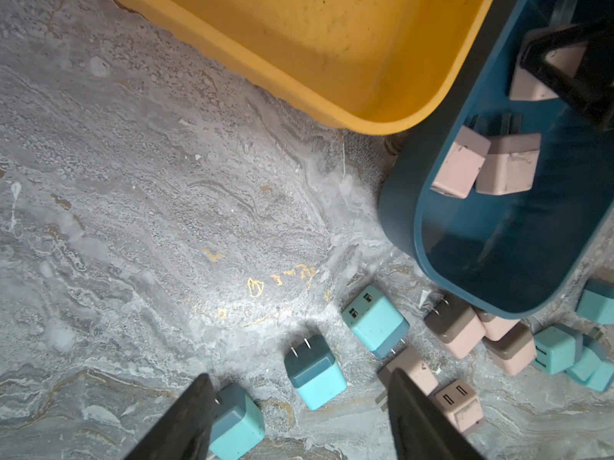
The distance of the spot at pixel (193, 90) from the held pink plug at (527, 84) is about 25.2 centimetres.
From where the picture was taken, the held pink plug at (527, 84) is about 21.0 centimetres away.
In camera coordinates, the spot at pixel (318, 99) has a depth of 12.8 centimetres.
